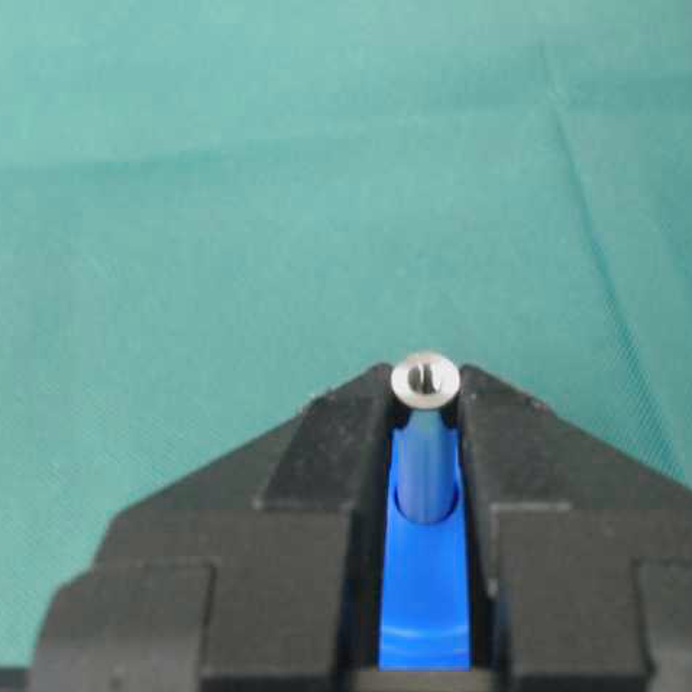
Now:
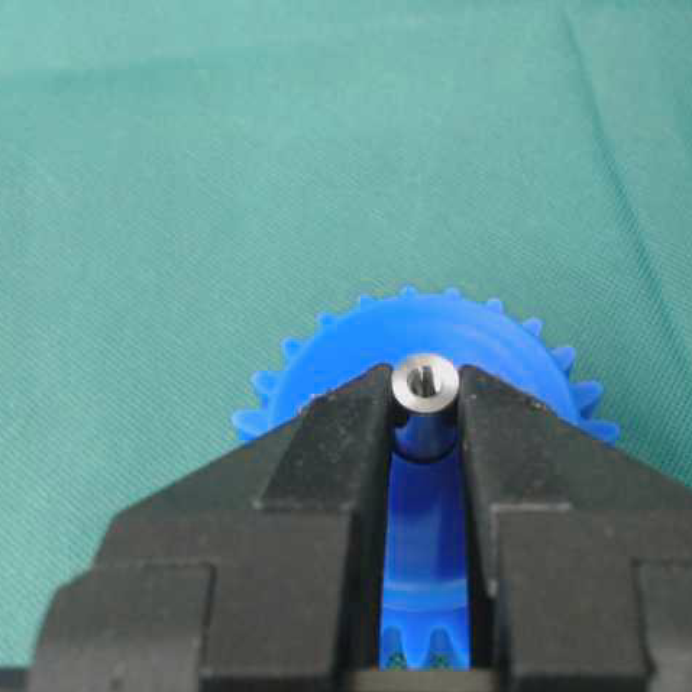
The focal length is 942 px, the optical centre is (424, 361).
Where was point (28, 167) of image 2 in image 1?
[72, 249]
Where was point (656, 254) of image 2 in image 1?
[637, 333]
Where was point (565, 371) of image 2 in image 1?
hidden
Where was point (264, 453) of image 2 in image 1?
on the gripper
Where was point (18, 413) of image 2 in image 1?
[62, 473]
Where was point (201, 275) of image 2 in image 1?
[228, 349]
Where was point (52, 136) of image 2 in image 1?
[94, 221]
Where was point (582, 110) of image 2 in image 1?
[571, 201]
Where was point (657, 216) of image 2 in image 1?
[638, 298]
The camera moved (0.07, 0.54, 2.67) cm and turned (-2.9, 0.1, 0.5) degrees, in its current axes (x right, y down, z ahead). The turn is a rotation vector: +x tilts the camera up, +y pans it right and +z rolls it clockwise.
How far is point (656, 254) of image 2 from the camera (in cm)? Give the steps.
Match in image 1: (637, 333)
Lens distortion: small
Corrected for the turn = (637, 333) rotated by (2.9, -0.1, -0.5) degrees = (635, 283)
Disparity in y = 283 - 254 = 29 px
Pixels from centre = 283 - 361 = -78 px
Depth = (focal length · move down - pixels from centre · move ahead) / disparity = (942 · 0.54 - (-78) · 2.67) / 29 = (508.68 - (-208.26)) / 29 = 716.94 / 29 = 24.7 cm
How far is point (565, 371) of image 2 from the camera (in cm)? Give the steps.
Match in image 1: hidden, so can't triangulate
Depth ≈ 19.1 cm
